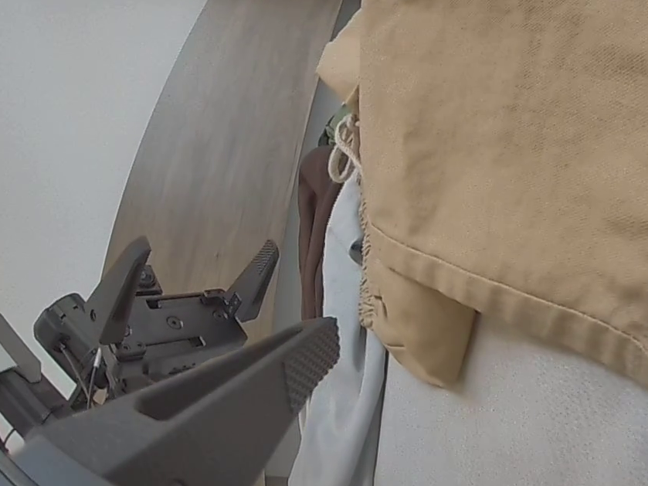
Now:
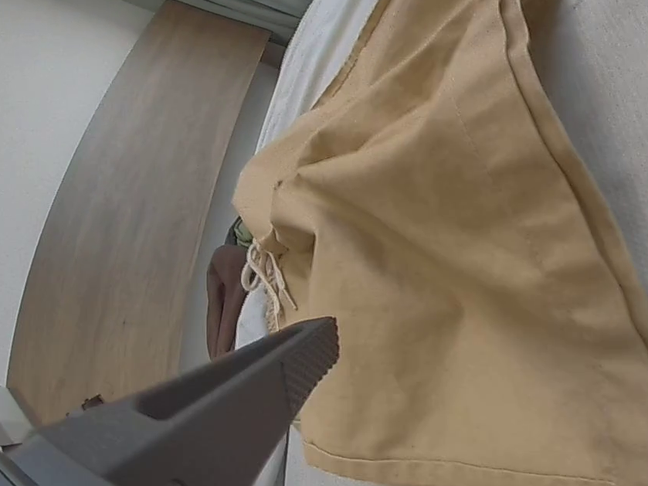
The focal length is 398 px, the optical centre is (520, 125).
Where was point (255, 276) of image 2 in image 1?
[346, 160]
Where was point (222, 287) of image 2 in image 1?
[313, 196]
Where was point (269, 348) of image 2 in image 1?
on the gripper
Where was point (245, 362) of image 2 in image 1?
on the gripper
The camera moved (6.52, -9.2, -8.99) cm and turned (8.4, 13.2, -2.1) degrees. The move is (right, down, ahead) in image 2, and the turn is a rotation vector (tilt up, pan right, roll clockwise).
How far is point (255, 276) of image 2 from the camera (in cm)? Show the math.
In image 1: (346, 160)
Lens distortion: too large to triangulate
Estimated depth ≈ 37.3 cm
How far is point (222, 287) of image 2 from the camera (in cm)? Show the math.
In image 1: (313, 196)
Lens distortion: too large to triangulate
Estimated depth ≈ 46.1 cm
